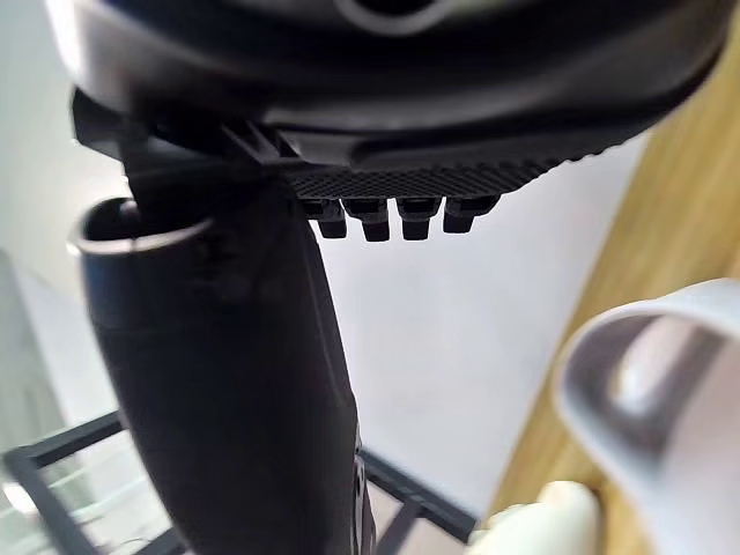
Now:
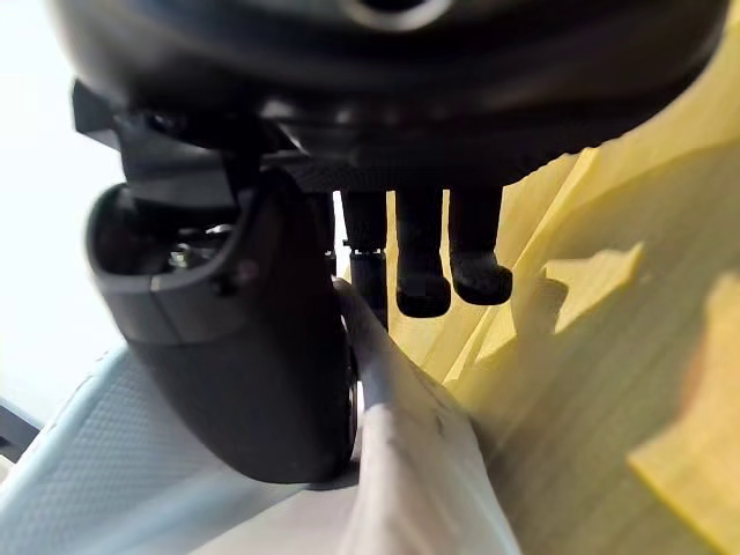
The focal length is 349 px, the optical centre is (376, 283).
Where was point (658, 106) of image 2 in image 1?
on the gripper
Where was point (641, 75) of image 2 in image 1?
on the gripper
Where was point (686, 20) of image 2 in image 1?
on the gripper
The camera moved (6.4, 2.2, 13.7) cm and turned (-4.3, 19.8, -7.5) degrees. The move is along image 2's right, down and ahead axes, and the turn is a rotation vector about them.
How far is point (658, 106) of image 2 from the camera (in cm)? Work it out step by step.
Match in image 1: it moves with the camera, so can't triangulate
Depth ≈ 5.2 cm
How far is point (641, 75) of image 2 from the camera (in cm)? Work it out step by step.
Match in image 1: it moves with the camera, so can't triangulate
Depth ≈ 4.7 cm
